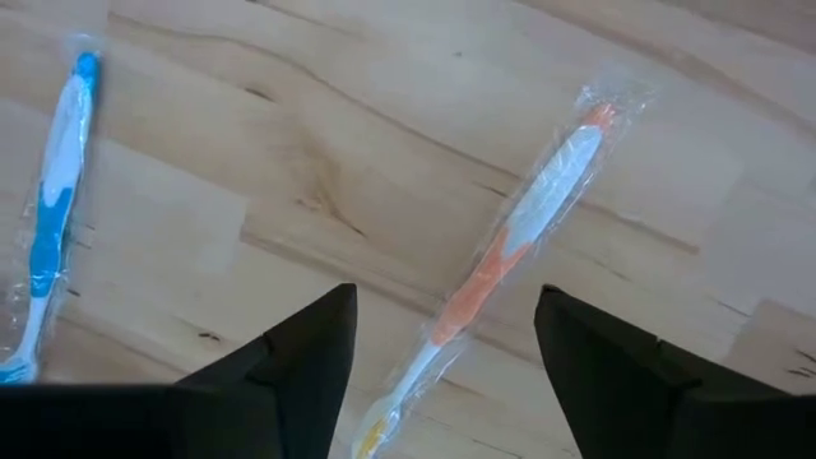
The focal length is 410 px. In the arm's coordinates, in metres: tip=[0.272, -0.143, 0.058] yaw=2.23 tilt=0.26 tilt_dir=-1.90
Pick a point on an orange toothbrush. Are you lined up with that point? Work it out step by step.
Orange toothbrush: pixel (511, 255)
Where the gripper would land: (456, 250)
Error right in the image ~ 0.023 m
Error up in the image ~ -0.001 m
Image right, in the arm's axes = (cos(yaw), sin(yaw)) = (cos(2.23), sin(2.23)) = (-0.612, 0.790)
Image up, in the arm's axes = (-sin(yaw), cos(yaw)) = (-0.790, -0.612)
Move = error right * image right + error up * image up = 0.023 * (-0.612, 0.790) + (-0.001) * (-0.790, -0.612) = (-0.013, 0.019) m
Target = tip + move = (0.272, -0.143) + (-0.013, 0.019) = (0.259, -0.124) m
Length of the move = sqrt((-0.013)**2 + 0.019**2) = 0.023 m
Lined up (within 0.02 m)? 0.023 >= 0.02, so no
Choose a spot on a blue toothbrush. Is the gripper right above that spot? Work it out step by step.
Blue toothbrush: pixel (51, 218)
Where the gripper would land: (456, 250)
Error right in the image ~ -0.193 m
Error up in the image ~ 0.010 m
Image right, in the arm's axes = (cos(yaw), sin(yaw)) = (cos(2.23), sin(2.23)) = (-0.612, 0.790)
Image up, in the arm's axes = (-sin(yaw), cos(yaw)) = (-0.790, -0.612)
Move = error right * image right + error up * image up = -0.193 * (-0.612, 0.790) + 0.010 * (-0.790, -0.612) = (0.110, -0.159) m
Target = tip + move = (0.272, -0.143) + (0.110, -0.159) = (0.382, -0.302) m
Length of the move = sqrt(0.110**2 + (-0.159)**2) = 0.193 m
Lined up (within 0.02 m)? 0.193 >= 0.02, so no
